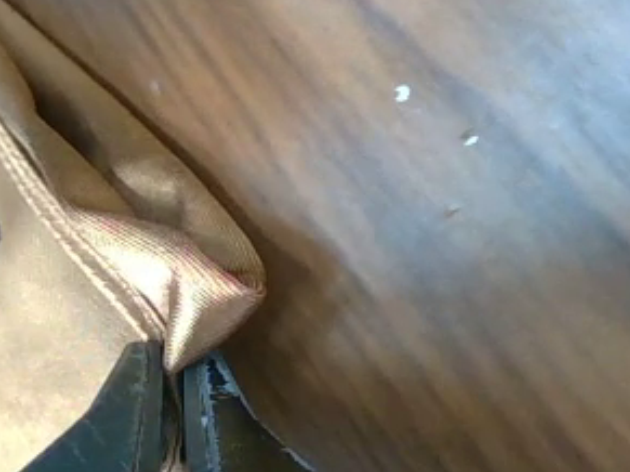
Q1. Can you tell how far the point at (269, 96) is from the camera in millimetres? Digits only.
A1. 135

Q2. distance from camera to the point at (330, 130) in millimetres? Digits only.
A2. 130

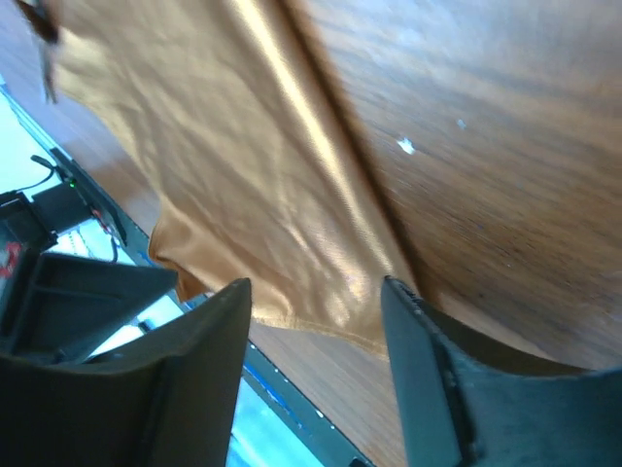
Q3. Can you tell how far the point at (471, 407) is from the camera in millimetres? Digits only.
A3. 62

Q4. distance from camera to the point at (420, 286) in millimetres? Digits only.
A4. 156

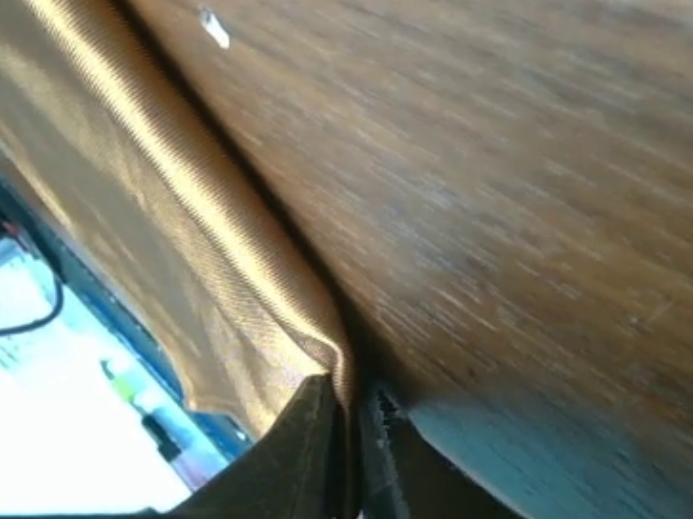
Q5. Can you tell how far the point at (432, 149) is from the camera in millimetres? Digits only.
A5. 80

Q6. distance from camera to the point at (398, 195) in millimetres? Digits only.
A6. 92

